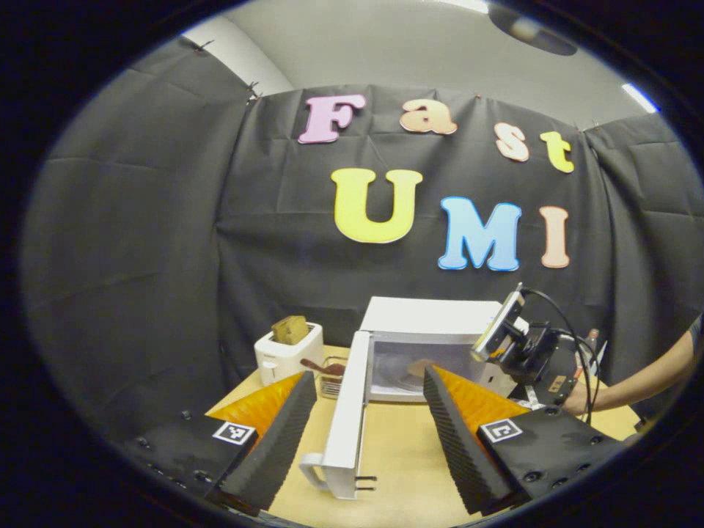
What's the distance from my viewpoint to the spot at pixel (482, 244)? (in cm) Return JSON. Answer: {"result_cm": 80.0}
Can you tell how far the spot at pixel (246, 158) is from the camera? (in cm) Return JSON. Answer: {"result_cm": 83.8}
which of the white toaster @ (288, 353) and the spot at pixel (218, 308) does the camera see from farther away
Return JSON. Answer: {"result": "spot at pixel (218, 308)"}
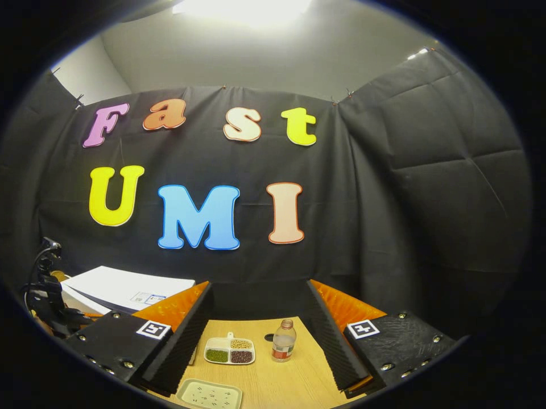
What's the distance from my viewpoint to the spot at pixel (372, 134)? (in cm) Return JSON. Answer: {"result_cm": 70.2}
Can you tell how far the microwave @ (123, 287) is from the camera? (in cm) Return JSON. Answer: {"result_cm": 34.4}
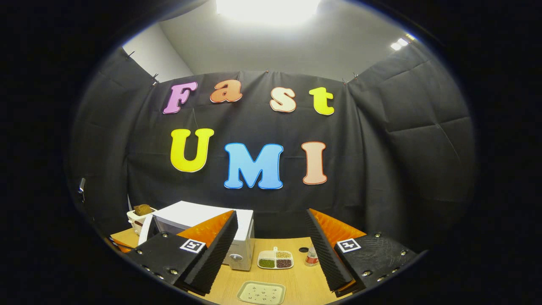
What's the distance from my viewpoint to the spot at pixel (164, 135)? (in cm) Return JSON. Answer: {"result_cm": 71.3}
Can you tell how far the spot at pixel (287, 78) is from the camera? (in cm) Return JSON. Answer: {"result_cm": 94.0}
